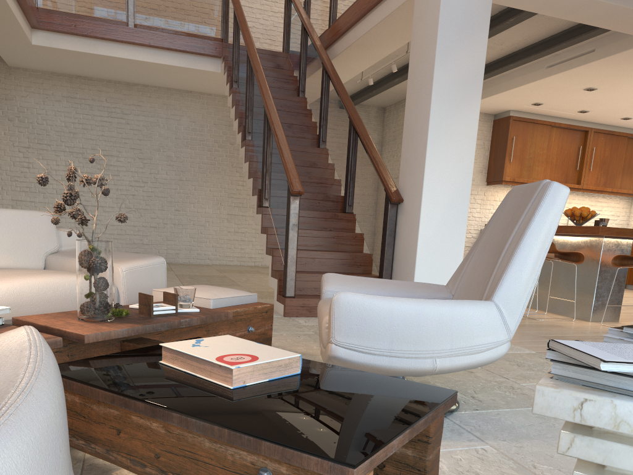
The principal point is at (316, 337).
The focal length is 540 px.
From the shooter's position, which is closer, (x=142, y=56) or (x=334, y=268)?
(x=334, y=268)

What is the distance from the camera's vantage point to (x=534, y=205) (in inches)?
84.4

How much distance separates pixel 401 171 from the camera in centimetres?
467

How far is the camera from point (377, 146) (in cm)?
1020

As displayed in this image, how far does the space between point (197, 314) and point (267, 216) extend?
3370 mm

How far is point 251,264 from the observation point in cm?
991

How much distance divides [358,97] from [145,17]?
3.56m

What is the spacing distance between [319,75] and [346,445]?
6.44 meters

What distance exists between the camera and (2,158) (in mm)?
8345

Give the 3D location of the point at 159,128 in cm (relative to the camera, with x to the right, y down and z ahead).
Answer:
(-261, -347, 895)

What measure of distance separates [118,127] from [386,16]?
5.17 metres

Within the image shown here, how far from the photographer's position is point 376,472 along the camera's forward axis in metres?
1.48

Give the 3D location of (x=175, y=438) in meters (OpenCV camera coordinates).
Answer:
(-0.32, 0.23, 1.22)

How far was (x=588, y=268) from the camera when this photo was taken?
5.38 metres

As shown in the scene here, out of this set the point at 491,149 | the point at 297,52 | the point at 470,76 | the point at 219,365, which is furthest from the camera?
the point at 491,149

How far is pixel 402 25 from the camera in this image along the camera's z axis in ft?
18.4

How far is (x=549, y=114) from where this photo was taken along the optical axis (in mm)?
8883

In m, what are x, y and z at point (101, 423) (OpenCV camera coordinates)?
(-0.54, 0.22, 1.36)

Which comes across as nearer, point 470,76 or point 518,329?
point 470,76

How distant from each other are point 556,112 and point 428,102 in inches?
222

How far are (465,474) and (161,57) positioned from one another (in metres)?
7.67

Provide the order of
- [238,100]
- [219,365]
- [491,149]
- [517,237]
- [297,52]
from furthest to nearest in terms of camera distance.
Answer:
[491,149] > [297,52] > [238,100] > [517,237] > [219,365]

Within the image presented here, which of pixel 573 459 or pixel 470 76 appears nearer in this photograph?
pixel 573 459
